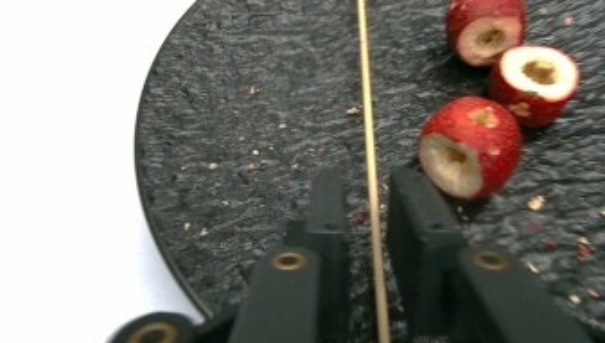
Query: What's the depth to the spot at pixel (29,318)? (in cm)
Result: 12.7 centimetres
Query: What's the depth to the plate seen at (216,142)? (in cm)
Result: 13.6 centimetres
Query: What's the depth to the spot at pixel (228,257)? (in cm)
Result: 11.3 centimetres
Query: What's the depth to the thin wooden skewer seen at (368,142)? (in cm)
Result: 13.7 centimetres
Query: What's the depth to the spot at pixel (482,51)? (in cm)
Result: 14.8 centimetres
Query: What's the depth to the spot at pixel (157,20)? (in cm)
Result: 19.4 centimetres
